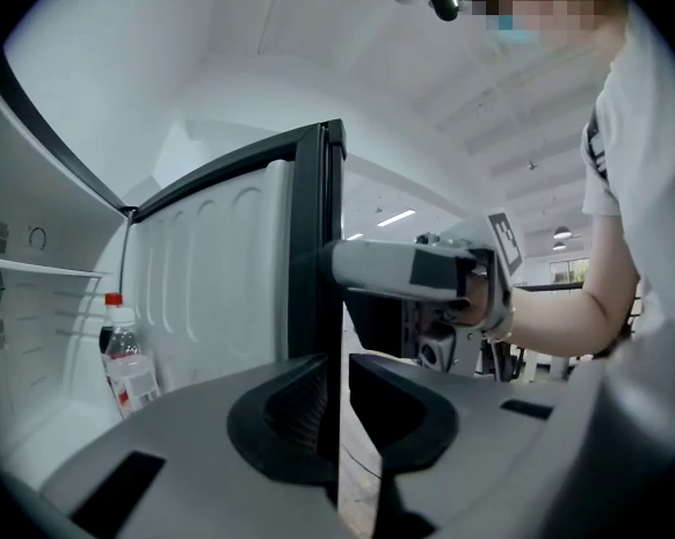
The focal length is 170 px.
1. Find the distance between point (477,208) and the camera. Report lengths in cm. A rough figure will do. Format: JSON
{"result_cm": 251}
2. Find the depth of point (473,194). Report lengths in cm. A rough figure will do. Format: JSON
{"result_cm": 249}
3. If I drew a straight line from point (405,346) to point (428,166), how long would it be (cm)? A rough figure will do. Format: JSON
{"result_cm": 243}
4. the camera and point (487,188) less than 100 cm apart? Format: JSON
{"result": false}
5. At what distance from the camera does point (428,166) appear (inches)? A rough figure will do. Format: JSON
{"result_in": 73}
